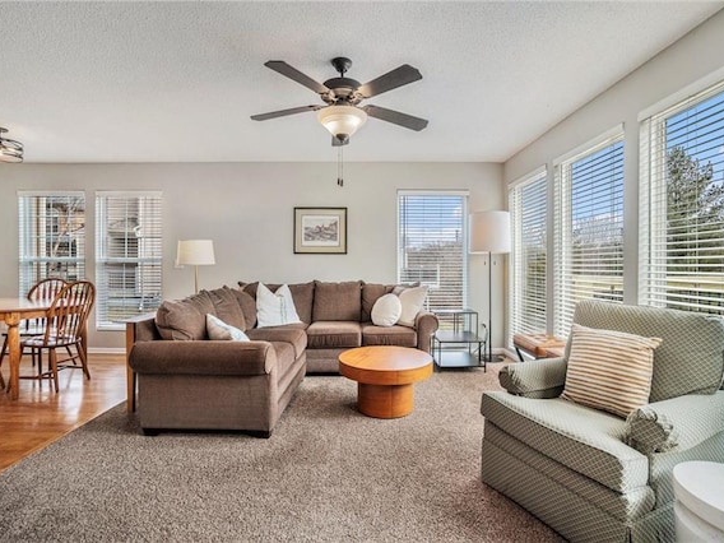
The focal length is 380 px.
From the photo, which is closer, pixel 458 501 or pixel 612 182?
pixel 458 501

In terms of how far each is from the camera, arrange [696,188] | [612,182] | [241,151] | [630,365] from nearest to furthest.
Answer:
[630,365] → [696,188] → [612,182] → [241,151]

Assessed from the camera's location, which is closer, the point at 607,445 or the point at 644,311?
the point at 607,445

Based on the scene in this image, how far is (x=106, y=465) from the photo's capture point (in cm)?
223

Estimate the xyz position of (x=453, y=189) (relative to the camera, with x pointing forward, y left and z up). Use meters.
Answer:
(5.07, -1.22, 1.10)

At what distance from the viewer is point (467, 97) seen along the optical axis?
304 cm

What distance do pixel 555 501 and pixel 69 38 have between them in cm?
358

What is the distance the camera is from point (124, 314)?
5128mm

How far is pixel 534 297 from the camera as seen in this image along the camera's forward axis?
14.1ft

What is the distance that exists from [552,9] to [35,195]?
6.20 metres

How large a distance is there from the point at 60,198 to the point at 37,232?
0.56 m

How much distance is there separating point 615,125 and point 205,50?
2.93 meters

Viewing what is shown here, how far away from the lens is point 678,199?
7.70 ft

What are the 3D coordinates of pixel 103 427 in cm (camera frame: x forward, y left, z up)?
(276, 188, -114)

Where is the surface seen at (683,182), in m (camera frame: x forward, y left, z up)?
(2.31, -1.96, 0.54)

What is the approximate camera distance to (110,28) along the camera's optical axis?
2173 mm

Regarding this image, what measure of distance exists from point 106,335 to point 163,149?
2.63 m

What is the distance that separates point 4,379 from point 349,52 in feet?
15.3

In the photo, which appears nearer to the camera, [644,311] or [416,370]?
[644,311]

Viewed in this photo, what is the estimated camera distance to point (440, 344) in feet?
15.7

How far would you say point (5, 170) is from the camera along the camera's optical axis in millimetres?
5037

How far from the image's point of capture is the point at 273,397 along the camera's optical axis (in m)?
2.58

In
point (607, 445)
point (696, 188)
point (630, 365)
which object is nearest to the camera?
point (607, 445)
